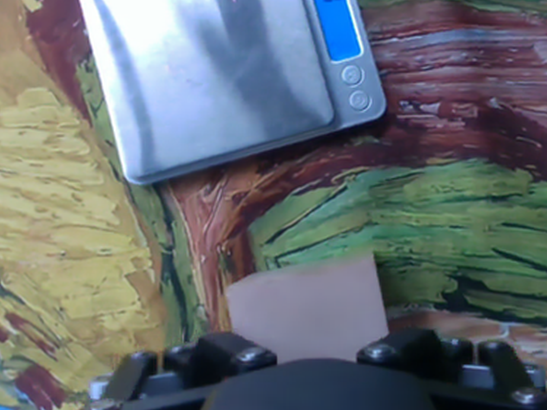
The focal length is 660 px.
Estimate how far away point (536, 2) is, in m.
0.31
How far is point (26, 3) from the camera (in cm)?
32.7
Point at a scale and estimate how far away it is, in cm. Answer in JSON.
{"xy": [228, 34], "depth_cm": 30.7}
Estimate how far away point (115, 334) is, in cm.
30.7
